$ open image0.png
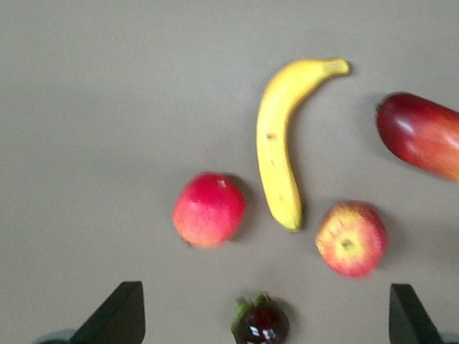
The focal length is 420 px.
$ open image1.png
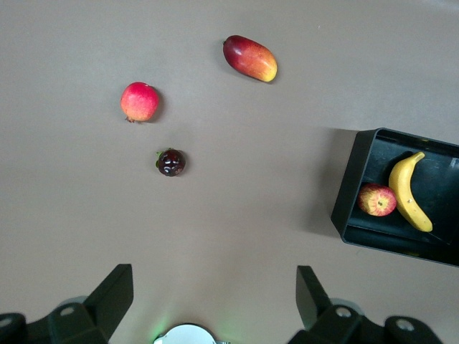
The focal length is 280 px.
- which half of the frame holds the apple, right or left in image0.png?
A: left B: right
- B
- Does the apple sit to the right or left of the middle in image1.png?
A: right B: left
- A
